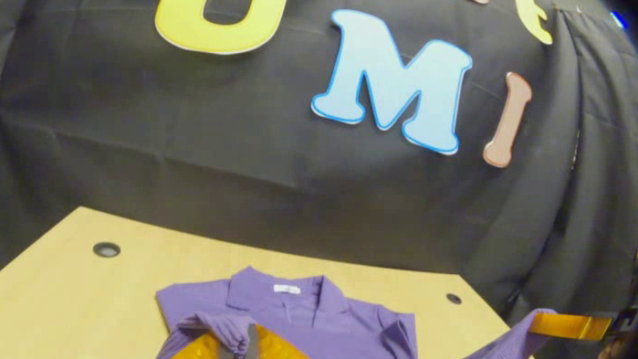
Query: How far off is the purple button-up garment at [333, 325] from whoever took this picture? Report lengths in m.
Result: Maybe 0.475 metres.
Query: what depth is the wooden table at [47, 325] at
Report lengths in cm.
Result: The camera is 22.6 centimetres from the wooden table at [47, 325].
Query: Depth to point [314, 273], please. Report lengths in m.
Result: It's about 0.677 metres away.
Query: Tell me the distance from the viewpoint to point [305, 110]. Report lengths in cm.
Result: About 66.8 centimetres.
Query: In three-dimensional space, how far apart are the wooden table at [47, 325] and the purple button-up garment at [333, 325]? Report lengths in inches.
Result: Just about 18.9 inches.
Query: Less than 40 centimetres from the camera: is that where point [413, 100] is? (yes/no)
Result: no
